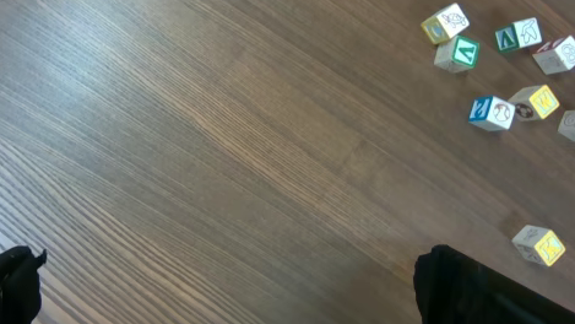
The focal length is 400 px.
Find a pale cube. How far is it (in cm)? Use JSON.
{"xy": [536, 242], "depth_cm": 44.2}
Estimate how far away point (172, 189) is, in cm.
41.3
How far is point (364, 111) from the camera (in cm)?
45.2
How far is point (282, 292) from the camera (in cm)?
42.2
